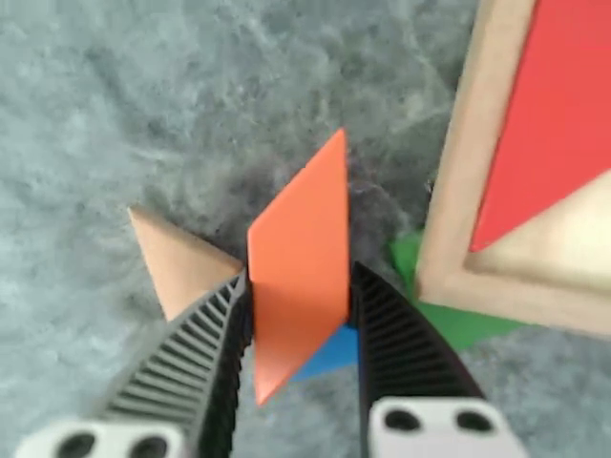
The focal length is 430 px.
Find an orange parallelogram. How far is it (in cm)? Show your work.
Location: (298, 239)
Opposite edges: (249, 267), (348, 266)
Apparent size = √((348 − 249)² + (267 − 266)²) = 99 px
Actual size ≈ 2.7 cm
Distance from the camera = focal length × actual size / apparent size = 430 × 2.7 / 99 = 11.7 cm
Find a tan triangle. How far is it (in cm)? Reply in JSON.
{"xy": [185, 266], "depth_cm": 12.0}
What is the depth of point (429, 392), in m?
0.082
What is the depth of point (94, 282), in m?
0.131
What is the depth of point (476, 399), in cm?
8.0
